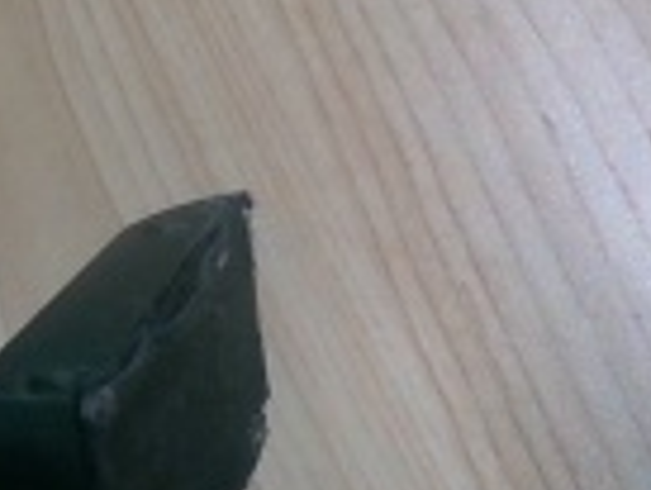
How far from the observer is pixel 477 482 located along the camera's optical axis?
14.6cm

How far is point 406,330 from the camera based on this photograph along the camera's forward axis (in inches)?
6.22

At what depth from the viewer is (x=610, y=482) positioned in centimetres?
14.1

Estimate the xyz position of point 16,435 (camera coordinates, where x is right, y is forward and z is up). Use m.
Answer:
(-0.019, 0.069, -0.012)

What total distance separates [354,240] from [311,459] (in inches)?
1.37

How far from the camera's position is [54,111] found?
7.53 inches

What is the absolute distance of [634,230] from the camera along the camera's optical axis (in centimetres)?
15.6

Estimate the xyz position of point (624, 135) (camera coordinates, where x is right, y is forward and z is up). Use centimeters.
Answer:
(4.9, 16.3, 1.8)

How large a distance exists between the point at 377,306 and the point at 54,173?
2.45 inches

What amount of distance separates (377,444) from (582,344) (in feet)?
0.109

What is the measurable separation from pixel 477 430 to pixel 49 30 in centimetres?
10.9

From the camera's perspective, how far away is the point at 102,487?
6.9cm

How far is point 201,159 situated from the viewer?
0.591ft

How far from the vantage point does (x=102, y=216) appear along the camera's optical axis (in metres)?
0.180

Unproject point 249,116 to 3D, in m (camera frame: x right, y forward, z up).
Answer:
(-0.012, 0.182, 0.022)

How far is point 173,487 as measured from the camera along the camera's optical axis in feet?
0.264
